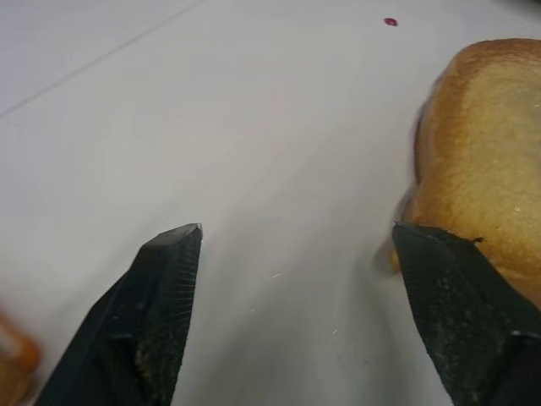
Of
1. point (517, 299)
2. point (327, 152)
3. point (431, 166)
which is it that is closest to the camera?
point (517, 299)

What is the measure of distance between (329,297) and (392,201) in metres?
0.050

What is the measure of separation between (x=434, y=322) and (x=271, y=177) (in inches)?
3.55

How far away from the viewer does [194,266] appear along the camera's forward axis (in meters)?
0.095

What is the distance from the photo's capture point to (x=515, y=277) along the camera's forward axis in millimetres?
101

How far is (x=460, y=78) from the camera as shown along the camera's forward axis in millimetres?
155

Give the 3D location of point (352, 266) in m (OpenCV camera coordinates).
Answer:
(0.031, 0.023, 0.125)

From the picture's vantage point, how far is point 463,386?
66 mm

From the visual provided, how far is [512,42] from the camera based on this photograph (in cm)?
16.6

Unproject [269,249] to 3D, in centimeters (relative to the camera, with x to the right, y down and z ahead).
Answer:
(0.0, 1.8, 13.0)

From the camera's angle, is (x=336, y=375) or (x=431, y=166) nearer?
(x=336, y=375)

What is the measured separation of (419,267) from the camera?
0.087m

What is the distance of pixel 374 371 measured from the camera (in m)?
0.104

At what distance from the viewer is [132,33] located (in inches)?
8.73

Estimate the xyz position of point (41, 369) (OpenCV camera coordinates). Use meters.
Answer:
(-0.075, 0.055, 0.111)

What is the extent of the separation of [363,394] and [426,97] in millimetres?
145

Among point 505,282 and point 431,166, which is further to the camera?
point 431,166

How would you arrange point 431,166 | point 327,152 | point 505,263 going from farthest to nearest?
point 327,152 → point 431,166 → point 505,263

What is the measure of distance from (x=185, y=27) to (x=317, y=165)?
145mm

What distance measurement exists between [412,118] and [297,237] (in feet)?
0.291

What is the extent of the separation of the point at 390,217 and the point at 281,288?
0.053 m

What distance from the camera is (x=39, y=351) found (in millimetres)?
114

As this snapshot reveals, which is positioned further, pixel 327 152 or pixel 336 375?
pixel 327 152
